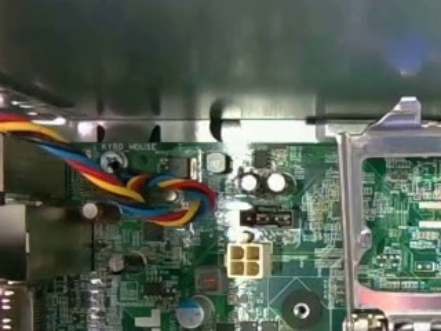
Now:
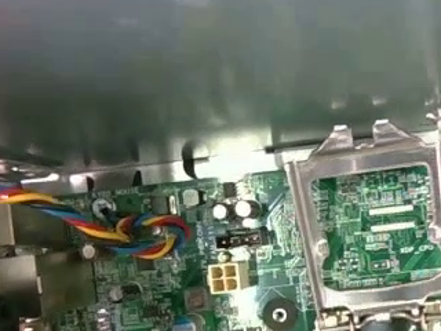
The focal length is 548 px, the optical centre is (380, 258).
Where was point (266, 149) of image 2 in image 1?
[307, 119]
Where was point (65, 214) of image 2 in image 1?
[68, 155]
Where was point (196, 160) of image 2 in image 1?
[225, 122]
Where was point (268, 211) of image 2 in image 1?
[303, 190]
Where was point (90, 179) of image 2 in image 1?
[101, 129]
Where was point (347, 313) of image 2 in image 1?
[381, 318]
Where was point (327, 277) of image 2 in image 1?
[362, 274]
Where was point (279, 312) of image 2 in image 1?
[301, 307]
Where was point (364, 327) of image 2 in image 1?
out of view
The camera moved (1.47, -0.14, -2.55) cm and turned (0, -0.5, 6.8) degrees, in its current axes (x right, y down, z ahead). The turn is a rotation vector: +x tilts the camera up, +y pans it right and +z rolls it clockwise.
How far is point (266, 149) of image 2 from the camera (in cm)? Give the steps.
In image 1: (307, 119)
Lens distortion: small
With the camera's turn undone = (307, 119) rotated by (0, 0.5, -6.8) degrees = (296, 128)
Parallax in x = 296 − 266 = 30 px
Pixels from centre = 296 − 380 = -84 px
Depth = (focal length × move right − pixels from centre × move ahead) ÷ parallax = (548 × 1.47 − (-84) × (-2.55)) ÷ 30 = (805.56 − 214.2) ÷ 30 = 591.36 ÷ 30 = 19.7 cm
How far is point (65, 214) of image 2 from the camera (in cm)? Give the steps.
In image 1: (68, 155)
Lens distortion: small
With the camera's turn undone = (68, 155) rotated by (0, 0.5, -6.8) degrees = (64, 193)
Parallax in y = 193 − 214 = -21 px
Pixels from centre = 193 − 258 = -65 px
Depth = (focal length × move down − pixels from centre × move ahead) ÷ parallax = (548 × (-0.14) − (-65) × (-2.55)) ÷ (-21) = (-76.72 − 165.75) ÷ (-21) = -242.47 ÷ (-21) = 11.5 cm
